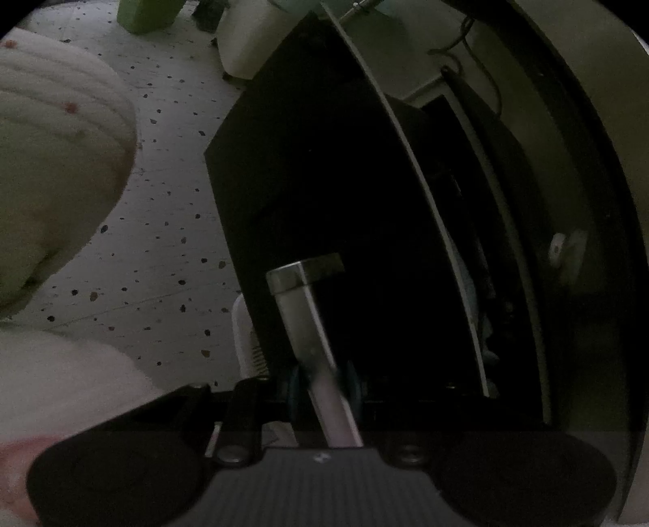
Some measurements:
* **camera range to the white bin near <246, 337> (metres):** 0.451
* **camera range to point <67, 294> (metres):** 0.365
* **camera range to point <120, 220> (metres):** 0.455
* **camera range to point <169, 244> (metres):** 0.515
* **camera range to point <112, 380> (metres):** 0.393
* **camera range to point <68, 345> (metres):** 0.352
